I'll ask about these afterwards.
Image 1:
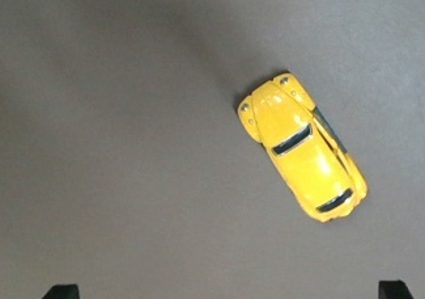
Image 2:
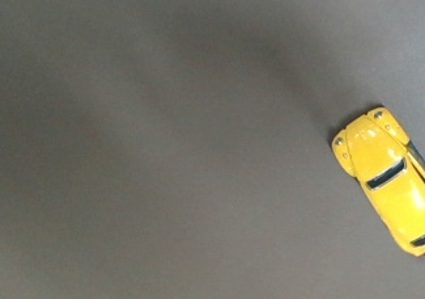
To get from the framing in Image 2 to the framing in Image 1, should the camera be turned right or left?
right
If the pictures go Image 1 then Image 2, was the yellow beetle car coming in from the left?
yes
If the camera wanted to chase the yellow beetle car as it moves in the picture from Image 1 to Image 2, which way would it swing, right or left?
right
